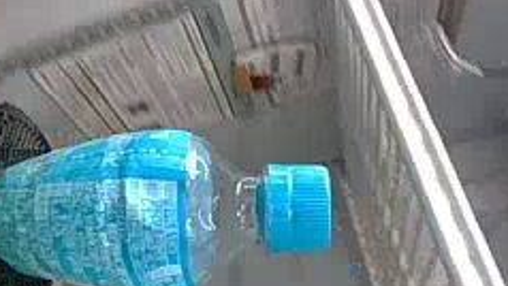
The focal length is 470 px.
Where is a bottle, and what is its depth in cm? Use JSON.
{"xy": [114, 216], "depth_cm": 12.0}
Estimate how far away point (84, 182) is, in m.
0.126
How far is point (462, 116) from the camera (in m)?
0.502
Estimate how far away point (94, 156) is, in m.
0.131
